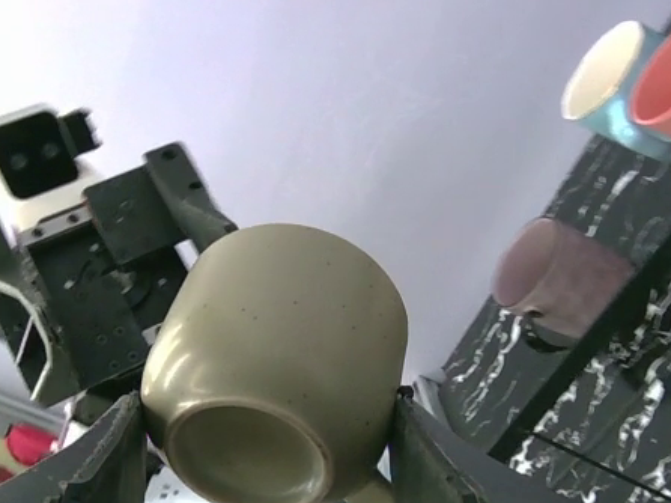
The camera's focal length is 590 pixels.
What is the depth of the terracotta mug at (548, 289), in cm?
48.8
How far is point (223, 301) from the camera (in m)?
0.13
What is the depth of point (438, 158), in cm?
71.8
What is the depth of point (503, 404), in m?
0.62
